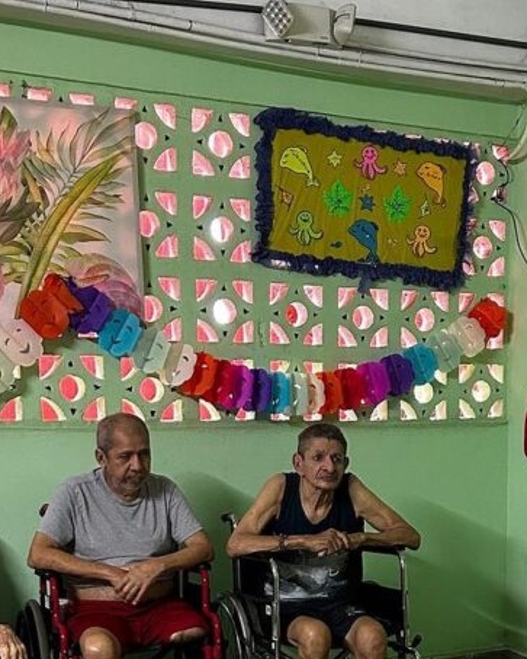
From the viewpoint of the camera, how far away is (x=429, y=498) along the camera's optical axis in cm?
470

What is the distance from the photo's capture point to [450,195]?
475cm

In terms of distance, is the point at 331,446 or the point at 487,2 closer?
the point at 331,446

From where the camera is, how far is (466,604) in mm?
4738

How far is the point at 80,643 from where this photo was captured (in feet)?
10.7

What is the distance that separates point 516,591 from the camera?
15.8ft

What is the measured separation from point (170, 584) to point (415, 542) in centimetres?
85

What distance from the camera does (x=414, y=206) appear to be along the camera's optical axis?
4662 millimetres

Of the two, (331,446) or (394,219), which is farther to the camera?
(394,219)

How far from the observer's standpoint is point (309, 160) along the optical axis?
4.48 metres

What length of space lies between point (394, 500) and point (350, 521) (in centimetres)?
82

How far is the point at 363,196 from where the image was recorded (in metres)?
4.57

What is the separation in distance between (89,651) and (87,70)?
2074 millimetres

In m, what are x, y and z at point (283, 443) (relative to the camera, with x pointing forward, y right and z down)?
(4.43, 0.08, 0.46)

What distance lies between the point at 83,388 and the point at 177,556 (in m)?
0.83

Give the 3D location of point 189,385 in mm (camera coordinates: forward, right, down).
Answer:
(4224, -277, 215)

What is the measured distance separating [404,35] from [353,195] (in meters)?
0.66

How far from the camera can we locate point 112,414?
4.03 metres

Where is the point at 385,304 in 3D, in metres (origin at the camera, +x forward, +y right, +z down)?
(4.63, 0.51, -0.10)

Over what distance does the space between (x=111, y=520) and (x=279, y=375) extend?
1.02m
